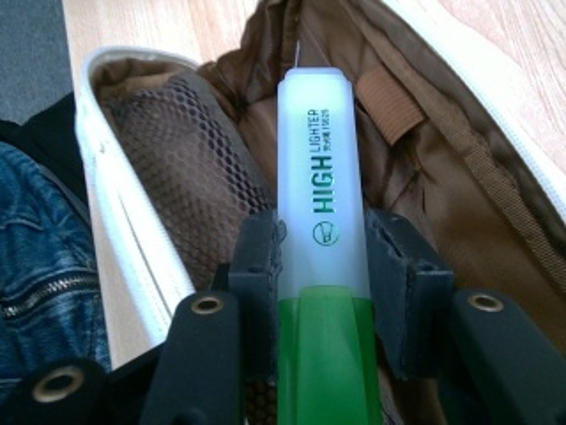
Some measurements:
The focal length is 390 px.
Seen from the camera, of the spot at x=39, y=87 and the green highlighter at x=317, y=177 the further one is the spot at x=39, y=87.
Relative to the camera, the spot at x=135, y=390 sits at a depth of 61 millimeters.
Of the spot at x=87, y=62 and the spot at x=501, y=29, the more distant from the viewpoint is the spot at x=501, y=29.
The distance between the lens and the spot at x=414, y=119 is 118 millimeters.
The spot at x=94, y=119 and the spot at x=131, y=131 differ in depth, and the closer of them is the spot at x=94, y=119.
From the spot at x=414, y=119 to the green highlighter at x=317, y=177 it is 45 millimeters.
